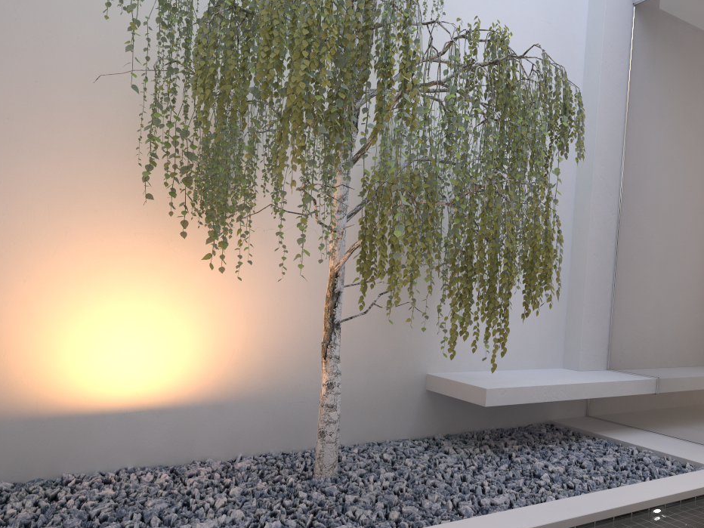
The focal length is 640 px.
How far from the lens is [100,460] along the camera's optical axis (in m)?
3.42

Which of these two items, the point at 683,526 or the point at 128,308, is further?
the point at 128,308

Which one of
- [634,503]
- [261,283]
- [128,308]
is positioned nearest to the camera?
[634,503]

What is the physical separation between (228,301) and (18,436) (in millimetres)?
1045

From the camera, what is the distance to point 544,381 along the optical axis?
377cm

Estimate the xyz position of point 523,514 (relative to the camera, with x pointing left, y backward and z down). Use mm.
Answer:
(-698, -2491, 1038)

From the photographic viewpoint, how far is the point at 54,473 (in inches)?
132

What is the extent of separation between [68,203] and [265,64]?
1467mm

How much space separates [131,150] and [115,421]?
1.30 m

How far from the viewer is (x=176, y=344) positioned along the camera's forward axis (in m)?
3.55

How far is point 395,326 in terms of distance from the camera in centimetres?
400

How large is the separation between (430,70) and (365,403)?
2105mm

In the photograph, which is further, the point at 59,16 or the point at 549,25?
the point at 549,25

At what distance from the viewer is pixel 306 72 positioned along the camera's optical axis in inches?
85.1

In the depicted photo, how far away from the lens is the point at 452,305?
8.45ft

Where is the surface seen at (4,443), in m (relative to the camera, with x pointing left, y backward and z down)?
(1.47, -3.28, 0.80)

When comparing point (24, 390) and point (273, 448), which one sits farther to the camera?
point (273, 448)

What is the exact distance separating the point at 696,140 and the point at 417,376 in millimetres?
2413

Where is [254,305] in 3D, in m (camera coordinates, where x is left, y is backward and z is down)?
(0.50, -3.69, 0.23)

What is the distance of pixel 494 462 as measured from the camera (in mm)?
3412

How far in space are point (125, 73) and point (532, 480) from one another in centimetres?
281

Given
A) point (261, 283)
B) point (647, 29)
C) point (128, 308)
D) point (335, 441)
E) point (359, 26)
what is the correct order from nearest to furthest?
1. point (359, 26)
2. point (335, 441)
3. point (128, 308)
4. point (261, 283)
5. point (647, 29)

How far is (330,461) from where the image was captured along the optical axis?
3202mm
